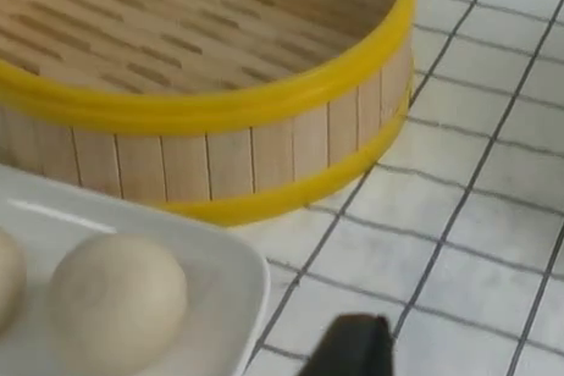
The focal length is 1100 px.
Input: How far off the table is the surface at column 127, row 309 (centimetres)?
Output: It's 4.2cm up.
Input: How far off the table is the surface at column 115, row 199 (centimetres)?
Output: It's 2.4cm up.
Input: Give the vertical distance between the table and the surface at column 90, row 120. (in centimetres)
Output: It's 5.5cm up.
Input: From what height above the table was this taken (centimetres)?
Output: The camera is at 33.6cm.
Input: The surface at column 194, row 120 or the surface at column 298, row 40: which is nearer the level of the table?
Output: It's the surface at column 298, row 40.
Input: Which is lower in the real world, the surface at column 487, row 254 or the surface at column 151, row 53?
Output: The surface at column 487, row 254 is lower.
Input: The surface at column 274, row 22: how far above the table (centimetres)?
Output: Its height is 3.1cm.
